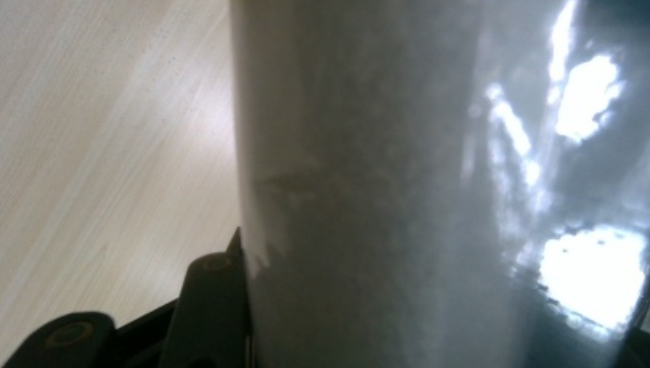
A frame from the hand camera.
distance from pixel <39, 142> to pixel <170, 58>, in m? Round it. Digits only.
0.10
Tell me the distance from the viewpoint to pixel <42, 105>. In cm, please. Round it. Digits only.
17
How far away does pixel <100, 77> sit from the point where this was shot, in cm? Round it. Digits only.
20
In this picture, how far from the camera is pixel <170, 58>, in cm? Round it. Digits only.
24
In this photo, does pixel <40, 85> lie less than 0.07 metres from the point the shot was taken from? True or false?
False
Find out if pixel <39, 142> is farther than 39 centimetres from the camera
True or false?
False
